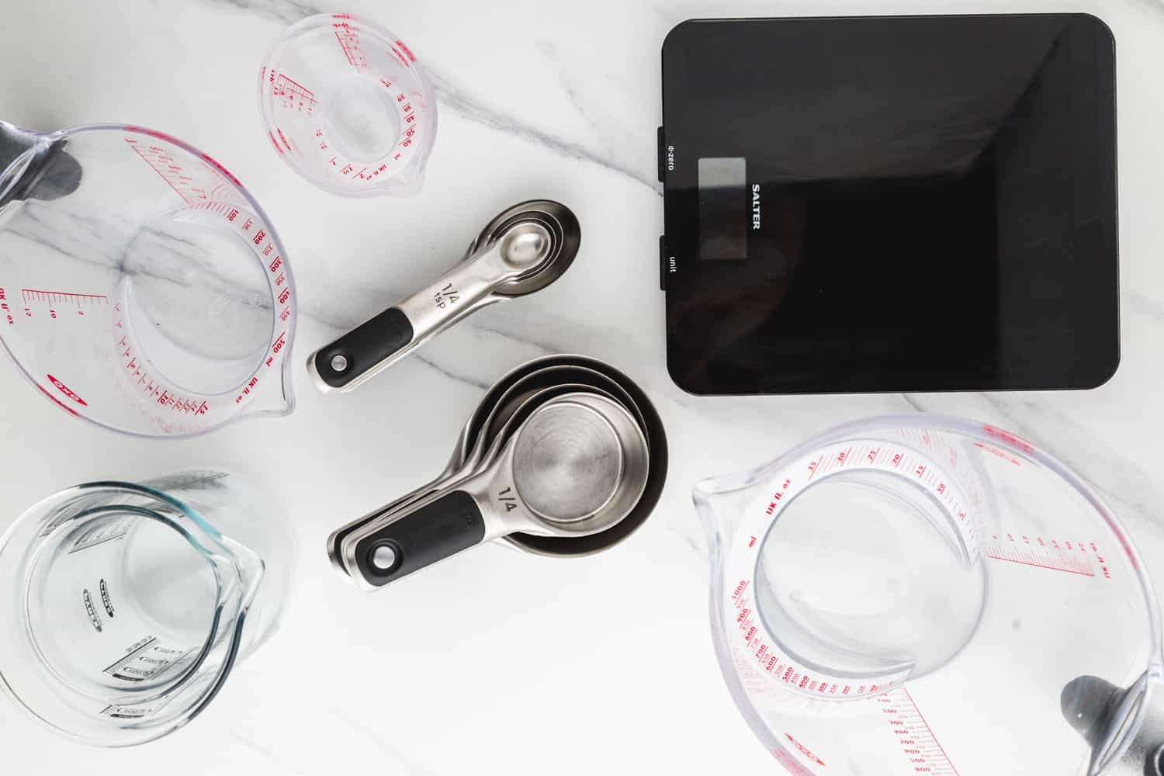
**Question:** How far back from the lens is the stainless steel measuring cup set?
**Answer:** The depth is 508 mm.

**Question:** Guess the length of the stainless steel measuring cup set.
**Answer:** Best guess, 179 mm.

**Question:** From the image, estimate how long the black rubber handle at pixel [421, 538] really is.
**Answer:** It comes to about 60 mm.

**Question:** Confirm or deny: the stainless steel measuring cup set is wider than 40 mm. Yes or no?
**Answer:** Yes

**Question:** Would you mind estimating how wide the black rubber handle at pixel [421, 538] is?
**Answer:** roughly 25 mm

